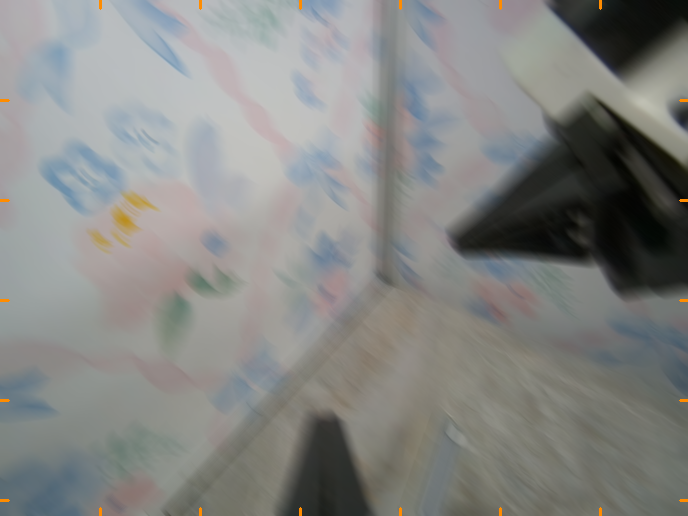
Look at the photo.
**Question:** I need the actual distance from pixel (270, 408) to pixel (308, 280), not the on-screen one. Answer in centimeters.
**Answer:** 25.5 cm

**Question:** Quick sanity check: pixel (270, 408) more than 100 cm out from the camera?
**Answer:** no

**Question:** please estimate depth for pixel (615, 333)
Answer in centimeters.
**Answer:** 64.1 cm

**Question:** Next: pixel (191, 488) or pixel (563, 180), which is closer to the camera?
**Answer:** pixel (563, 180)

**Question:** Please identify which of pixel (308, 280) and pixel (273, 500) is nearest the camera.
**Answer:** pixel (273, 500)

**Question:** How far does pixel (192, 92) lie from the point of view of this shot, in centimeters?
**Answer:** 35.4 cm

